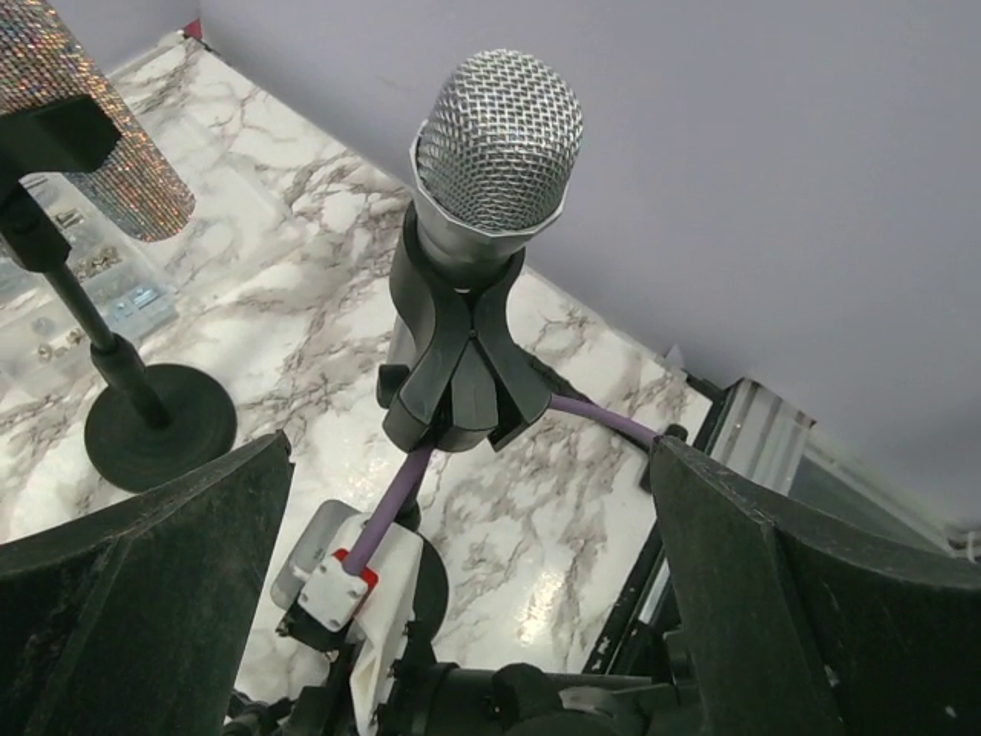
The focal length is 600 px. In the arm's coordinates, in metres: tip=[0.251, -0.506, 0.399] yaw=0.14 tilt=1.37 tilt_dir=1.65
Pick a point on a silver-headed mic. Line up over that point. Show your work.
Silver-headed mic: at (495, 149)
Spot straight below the gripper: (410, 545)
Error right in the picture ≈ -0.001 m
Error up in the picture ≈ 0.073 m
Picture right, in the arm's axes = (cos(yaw), sin(yaw)) = (cos(0.14), sin(0.14)) = (0.990, 0.140)
Picture up, in the arm's axes = (-sin(yaw), cos(yaw)) = (-0.140, 0.990)
Move = error right × picture right + error up × picture up = -0.001 × (0.990, 0.140) + 0.073 × (-0.140, 0.990) = (-0.011, 0.072) m
Target = tip + move = (0.251, -0.506) + (-0.011, 0.072) = (0.240, -0.434) m
Distance to move = √((-0.011)² + 0.072²) = 0.073 m
Lined up before moving (within 0.02 m)? 0.073 ≥ 0.02, so no
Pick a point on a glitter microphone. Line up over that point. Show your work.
Glitter microphone: at (46, 68)
Spot straight below the gripper: (410, 545)
Error right in the picture ≈ -0.148 m
Error up in the picture ≈ 0.142 m
Picture right, in the arm's axes = (cos(yaw), sin(yaw)) = (cos(0.14), sin(0.14)) = (0.990, 0.140)
Picture up, in the arm's axes = (-sin(yaw), cos(yaw)) = (-0.140, 0.990)
Move = error right × picture right + error up × picture up = -0.148 × (0.990, 0.140) + 0.142 × (-0.140, 0.990) = (-0.166, 0.120) m
Target = tip + move = (0.251, -0.506) + (-0.166, 0.120) = (0.085, -0.386) m
Distance to move = √((-0.166)² + 0.120²) = 0.205 m
Lined up before moving (within 0.02 m)? 0.205 ≥ 0.02, so no
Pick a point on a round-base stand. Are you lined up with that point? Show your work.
Round-base stand: at (138, 456)
Spot straight below the gripper: (410, 545)
Error right in the picture ≈ -0.186 m
Error up in the picture ≈ 0.109 m
Picture right, in the arm's axes = (cos(yaw), sin(yaw)) = (cos(0.14), sin(0.14)) = (0.990, 0.140)
Picture up, in the arm's axes = (-sin(yaw), cos(yaw)) = (-0.140, 0.990)
Move = error right × picture right + error up × picture up = -0.186 × (0.990, 0.140) + 0.109 × (-0.140, 0.990) = (-0.199, 0.082) m
Target = tip + move = (0.251, -0.506) + (-0.199, 0.082) = (0.052, -0.424) m
Distance to move = √((-0.199)² + 0.082²) = 0.215 m
Lined up (within 0.02 m)? 0.215 ≥ 0.02, so no
